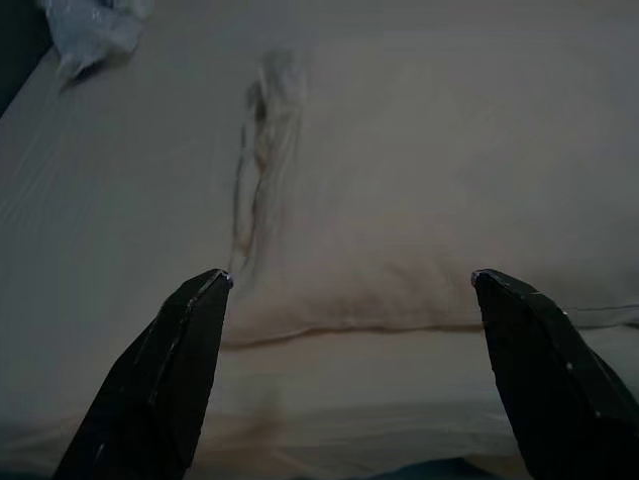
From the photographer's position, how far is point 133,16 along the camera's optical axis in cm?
82.2

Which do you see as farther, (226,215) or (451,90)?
(226,215)

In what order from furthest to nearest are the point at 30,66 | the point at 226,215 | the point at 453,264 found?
the point at 30,66 > the point at 226,215 > the point at 453,264

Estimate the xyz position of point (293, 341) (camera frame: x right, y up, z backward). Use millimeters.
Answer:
(-24, -91, -371)

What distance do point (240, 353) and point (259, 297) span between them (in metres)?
0.076

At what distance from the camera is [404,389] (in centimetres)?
34.4

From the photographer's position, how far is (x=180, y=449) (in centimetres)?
7.6

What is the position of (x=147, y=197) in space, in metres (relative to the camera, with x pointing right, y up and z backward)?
(-0.222, 0.055, -0.531)

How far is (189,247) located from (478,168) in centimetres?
31.6

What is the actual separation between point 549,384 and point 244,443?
0.351 metres

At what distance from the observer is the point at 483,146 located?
0.360 metres

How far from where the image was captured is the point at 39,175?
592 millimetres

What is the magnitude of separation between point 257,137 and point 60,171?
0.311 m

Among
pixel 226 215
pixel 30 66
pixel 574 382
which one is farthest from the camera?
pixel 30 66

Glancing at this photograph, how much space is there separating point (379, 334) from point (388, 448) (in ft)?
0.340

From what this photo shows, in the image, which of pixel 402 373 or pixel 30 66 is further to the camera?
pixel 30 66

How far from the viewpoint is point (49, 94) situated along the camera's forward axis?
71.6 centimetres

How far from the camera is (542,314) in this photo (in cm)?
8.1

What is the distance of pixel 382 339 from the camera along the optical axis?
36.1 cm

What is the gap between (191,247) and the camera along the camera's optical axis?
0.469 metres

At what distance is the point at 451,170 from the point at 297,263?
15.2cm

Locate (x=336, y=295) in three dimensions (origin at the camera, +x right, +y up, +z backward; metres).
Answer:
(0.013, -0.043, -0.320)

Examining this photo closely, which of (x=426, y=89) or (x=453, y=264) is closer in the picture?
(x=453, y=264)
